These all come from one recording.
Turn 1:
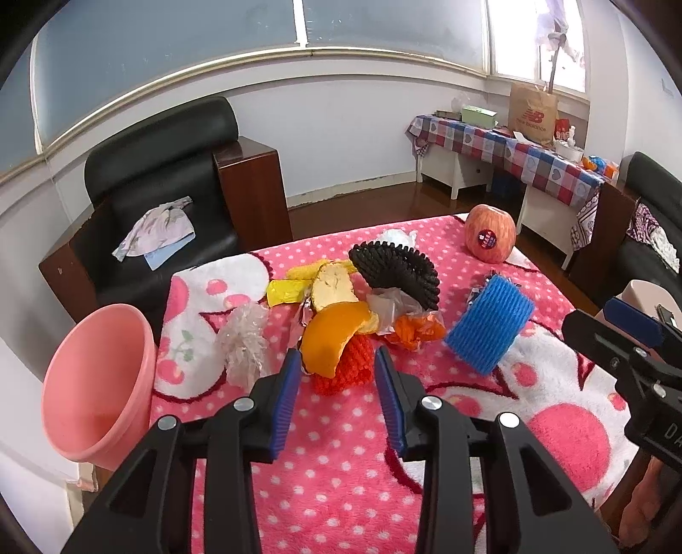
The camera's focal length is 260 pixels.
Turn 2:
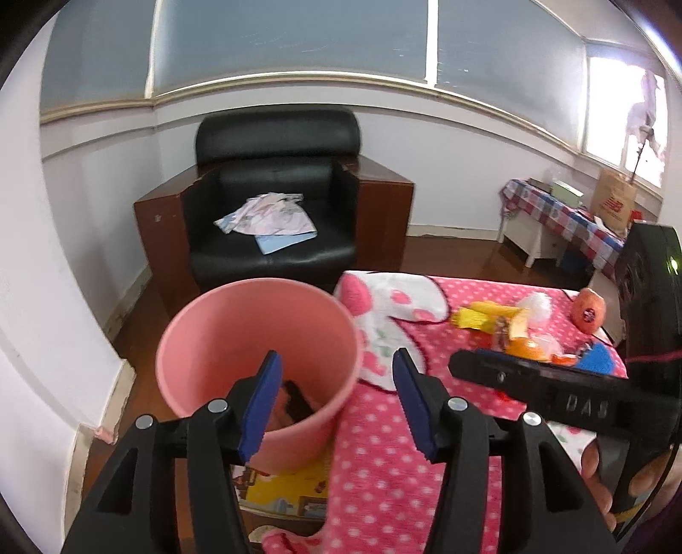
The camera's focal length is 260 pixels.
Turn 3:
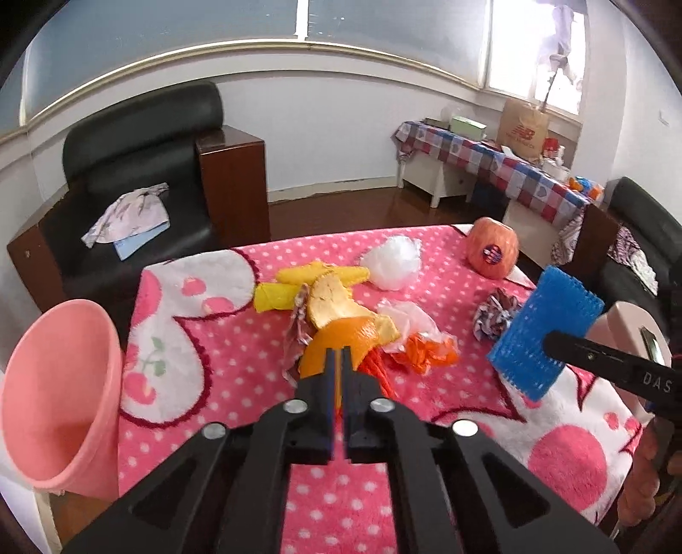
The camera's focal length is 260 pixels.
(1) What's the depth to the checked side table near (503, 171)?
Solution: Approx. 1.066 m.
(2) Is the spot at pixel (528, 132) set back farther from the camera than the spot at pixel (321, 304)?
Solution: Yes.
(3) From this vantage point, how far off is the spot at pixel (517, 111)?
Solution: Approx. 1.000 m.
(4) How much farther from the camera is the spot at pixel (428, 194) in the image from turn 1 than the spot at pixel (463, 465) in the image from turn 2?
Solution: 1.627 m.
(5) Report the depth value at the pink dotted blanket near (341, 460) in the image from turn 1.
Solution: Approx. 0.170 m.
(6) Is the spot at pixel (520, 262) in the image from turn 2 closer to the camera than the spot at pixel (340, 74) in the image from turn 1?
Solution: No.
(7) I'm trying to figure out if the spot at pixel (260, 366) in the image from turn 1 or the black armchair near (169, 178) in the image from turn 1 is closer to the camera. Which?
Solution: The spot at pixel (260, 366) in the image from turn 1.
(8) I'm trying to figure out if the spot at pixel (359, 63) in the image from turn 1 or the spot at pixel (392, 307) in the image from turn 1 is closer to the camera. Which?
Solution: The spot at pixel (392, 307) in the image from turn 1.
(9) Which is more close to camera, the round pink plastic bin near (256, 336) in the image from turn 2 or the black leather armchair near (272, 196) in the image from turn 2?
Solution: The round pink plastic bin.
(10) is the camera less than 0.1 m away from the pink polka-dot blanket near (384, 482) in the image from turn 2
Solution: No.
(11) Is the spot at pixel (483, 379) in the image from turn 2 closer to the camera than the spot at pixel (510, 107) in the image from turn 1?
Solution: Yes.
